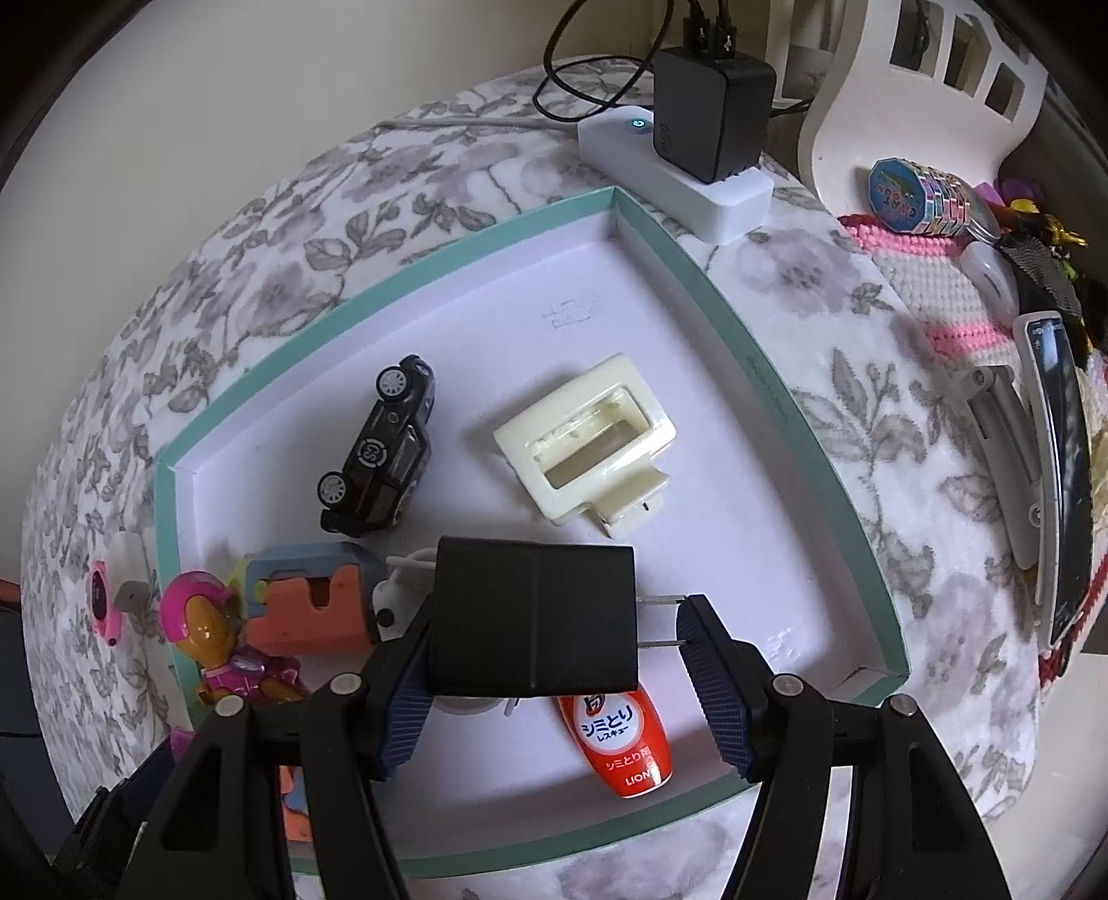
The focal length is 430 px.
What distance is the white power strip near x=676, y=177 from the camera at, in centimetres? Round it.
16 centimetres.
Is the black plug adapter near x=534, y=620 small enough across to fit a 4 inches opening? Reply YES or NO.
YES.
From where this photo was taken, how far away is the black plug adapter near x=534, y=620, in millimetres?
97 millimetres.
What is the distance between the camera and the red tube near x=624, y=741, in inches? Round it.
5 inches.
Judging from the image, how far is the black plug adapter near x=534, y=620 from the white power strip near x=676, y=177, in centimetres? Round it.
20 centimetres.
